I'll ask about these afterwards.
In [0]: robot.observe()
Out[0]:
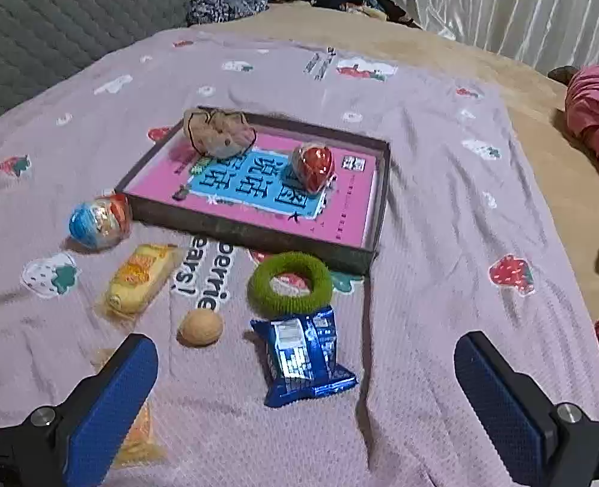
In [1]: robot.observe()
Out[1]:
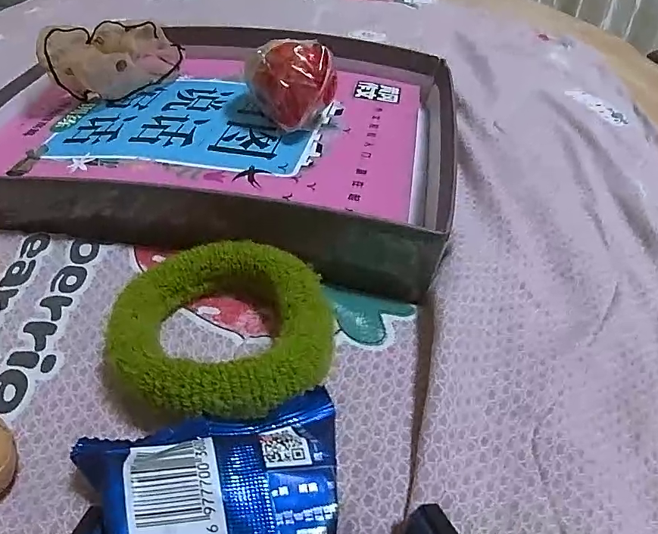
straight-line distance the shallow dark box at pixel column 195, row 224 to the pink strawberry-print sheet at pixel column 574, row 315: 162 millimetres
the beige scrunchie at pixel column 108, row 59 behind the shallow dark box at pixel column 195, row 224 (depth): 96 millimetres
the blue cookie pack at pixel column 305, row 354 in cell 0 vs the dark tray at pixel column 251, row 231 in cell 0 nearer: The blue cookie pack
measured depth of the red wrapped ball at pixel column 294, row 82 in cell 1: 243 millimetres
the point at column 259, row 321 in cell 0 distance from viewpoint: 294 millimetres
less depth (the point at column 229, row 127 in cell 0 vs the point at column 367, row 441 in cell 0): The point at column 367, row 441 in cell 0
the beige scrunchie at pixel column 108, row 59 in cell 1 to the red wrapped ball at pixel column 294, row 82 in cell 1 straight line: 142 millimetres
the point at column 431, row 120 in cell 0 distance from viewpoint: 619 millimetres
